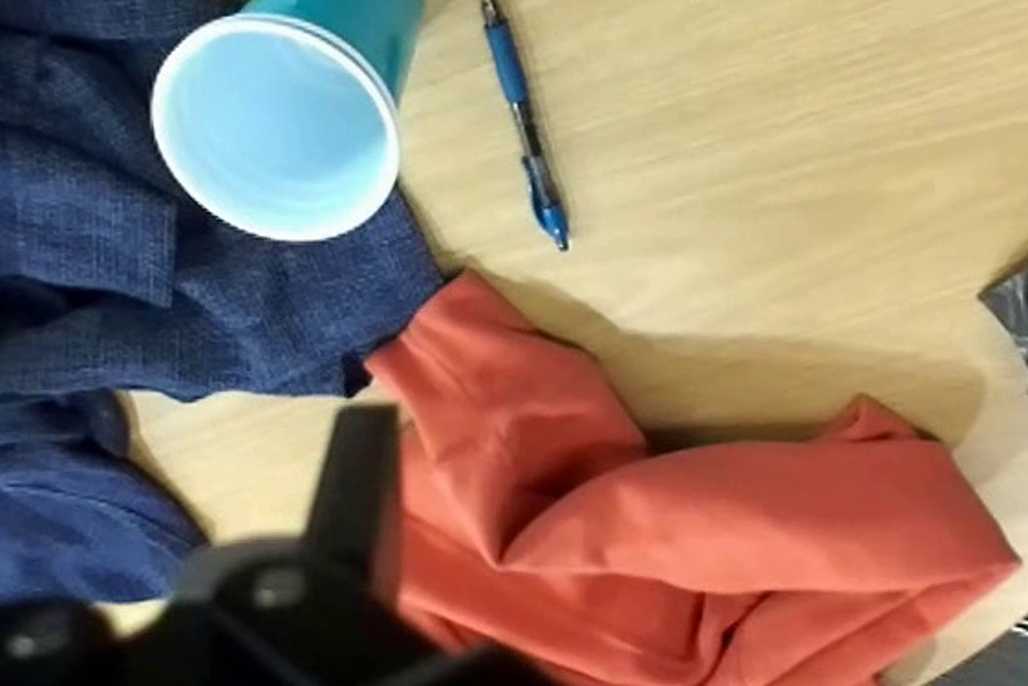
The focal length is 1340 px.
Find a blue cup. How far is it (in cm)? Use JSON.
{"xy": [280, 81], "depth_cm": 56.0}
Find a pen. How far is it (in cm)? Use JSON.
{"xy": [491, 11], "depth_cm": 59.6}
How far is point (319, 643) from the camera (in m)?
0.108
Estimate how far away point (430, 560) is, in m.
0.771
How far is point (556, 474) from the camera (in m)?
0.715
